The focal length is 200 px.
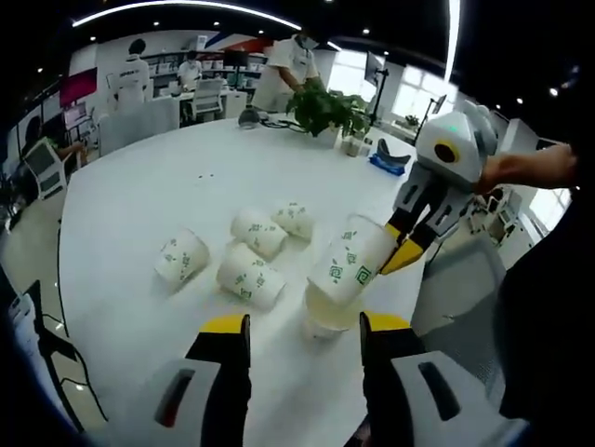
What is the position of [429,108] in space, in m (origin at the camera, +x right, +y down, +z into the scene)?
(1.878, -1.688, 2.078)

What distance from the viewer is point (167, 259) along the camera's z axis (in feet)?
0.743

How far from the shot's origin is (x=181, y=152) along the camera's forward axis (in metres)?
0.595

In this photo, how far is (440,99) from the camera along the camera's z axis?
6.294 feet

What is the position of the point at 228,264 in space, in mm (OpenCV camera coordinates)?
(-96, 53, 241)

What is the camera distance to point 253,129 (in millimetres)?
892

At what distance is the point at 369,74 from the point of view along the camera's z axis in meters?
1.546

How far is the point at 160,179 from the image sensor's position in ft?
1.472

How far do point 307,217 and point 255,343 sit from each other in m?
0.227

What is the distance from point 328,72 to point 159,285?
656.7cm

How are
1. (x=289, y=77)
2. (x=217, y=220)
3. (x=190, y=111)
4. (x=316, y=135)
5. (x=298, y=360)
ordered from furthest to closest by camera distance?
1. (x=190, y=111)
2. (x=289, y=77)
3. (x=316, y=135)
4. (x=217, y=220)
5. (x=298, y=360)

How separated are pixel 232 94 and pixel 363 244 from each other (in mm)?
3256

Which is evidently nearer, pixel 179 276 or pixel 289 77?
pixel 179 276

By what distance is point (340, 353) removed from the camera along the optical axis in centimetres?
23.3

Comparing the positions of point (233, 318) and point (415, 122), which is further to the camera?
point (415, 122)

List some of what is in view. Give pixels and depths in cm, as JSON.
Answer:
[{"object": "upright cup", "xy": [318, 315], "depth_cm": 18.2}, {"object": "potted plant", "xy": [322, 107], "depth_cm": 67.5}, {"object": "white table", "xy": [139, 186], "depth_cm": 40.9}]

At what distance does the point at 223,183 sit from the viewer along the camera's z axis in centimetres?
48.5

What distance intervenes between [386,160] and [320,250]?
62.4cm
